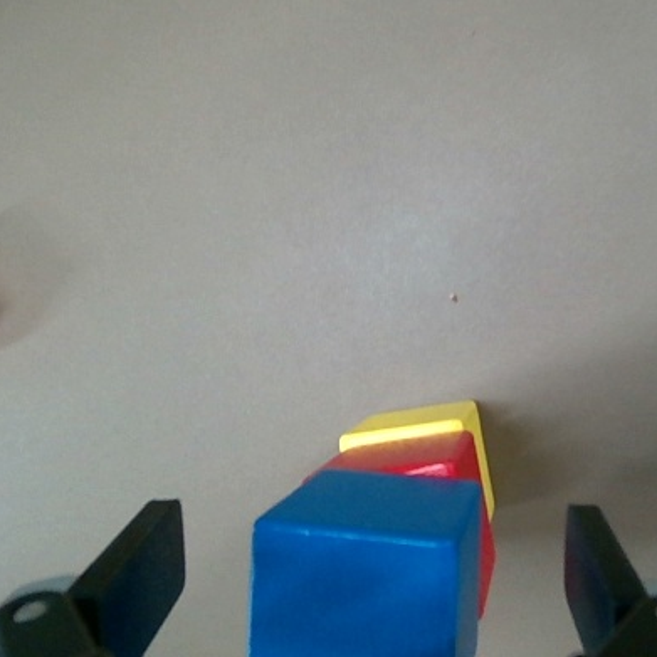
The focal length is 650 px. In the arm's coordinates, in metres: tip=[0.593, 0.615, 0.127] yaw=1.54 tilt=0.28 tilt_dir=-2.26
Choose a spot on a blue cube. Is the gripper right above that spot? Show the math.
Blue cube: pixel (367, 587)
Spot straight below the gripper: (381, 521)
Gap right in the image ≈ 0.001 m
Gap up in the image ≈ -0.010 m
Image right, in the arm's axes = (cos(yaw), sin(yaw)) = (cos(1.54), sin(1.54)) = (0.031, 1.000)
Image up, in the arm's axes = (-sin(yaw), cos(yaw)) = (-1.000, 0.031)
Move = gap right × image right + gap up × image up = 0.001 × (0.031, 1.000) + (-0.010) × (-1.000, 0.031) = (0.010, 0.001) m
New position = tip + move = (0.593, 0.615) + (0.010, 0.001) = (0.603, 0.616) m
Length of the move = √(0.010² + 0.001²) = 0.010 m
Lined up (within 0.02 m)? 0.010 < 0.02, so yes
